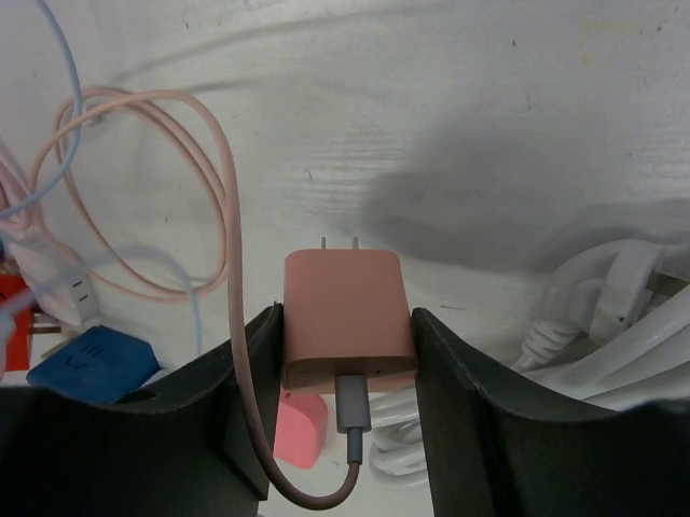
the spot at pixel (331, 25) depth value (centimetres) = 14
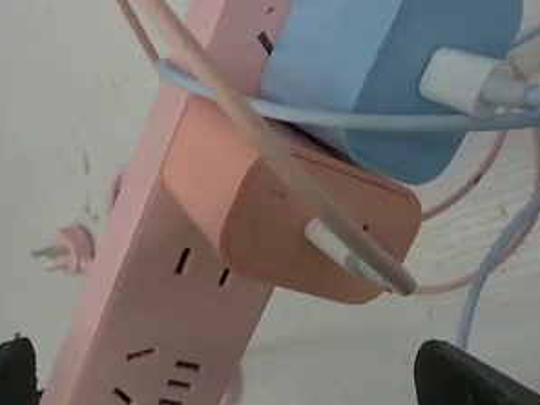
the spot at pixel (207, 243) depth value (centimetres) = 18
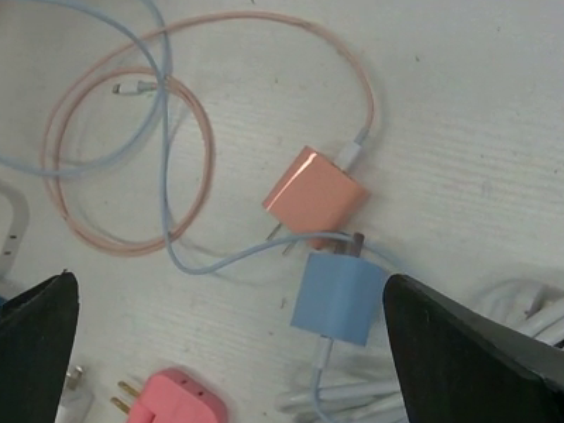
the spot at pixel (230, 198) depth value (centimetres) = 34
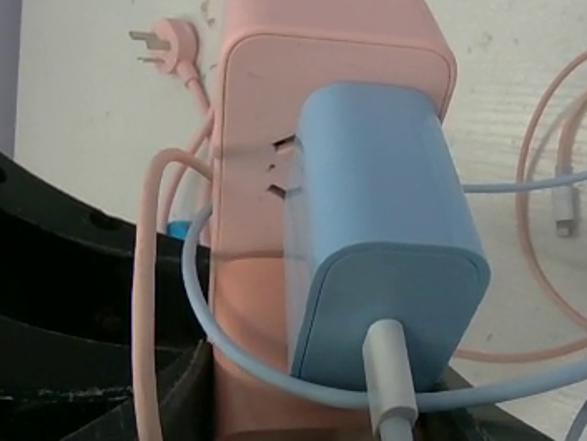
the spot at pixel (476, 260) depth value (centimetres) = 9
